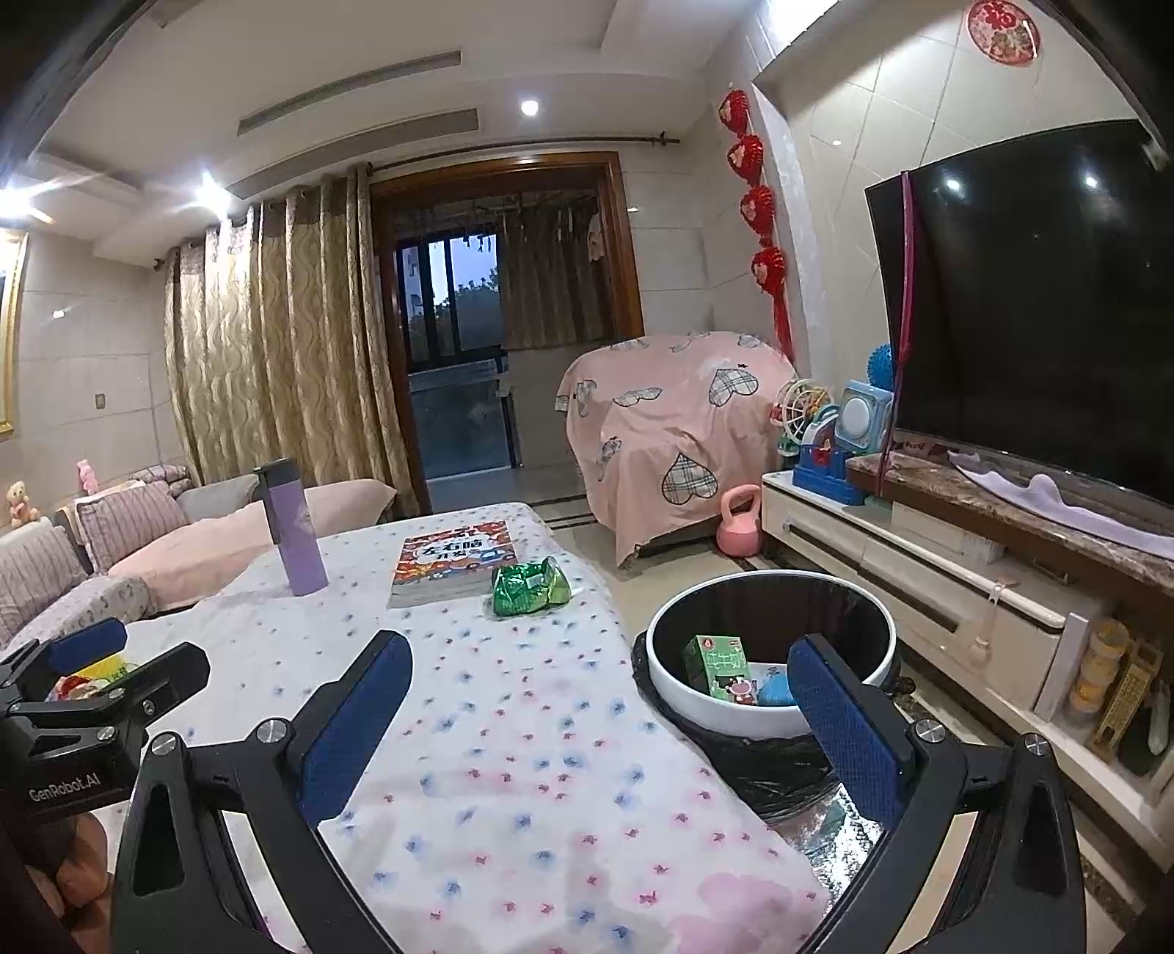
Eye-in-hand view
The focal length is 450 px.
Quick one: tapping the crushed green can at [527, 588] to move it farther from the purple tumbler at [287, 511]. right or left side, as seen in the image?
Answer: left
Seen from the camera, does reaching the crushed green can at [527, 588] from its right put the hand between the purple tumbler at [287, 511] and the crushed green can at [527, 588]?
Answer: no
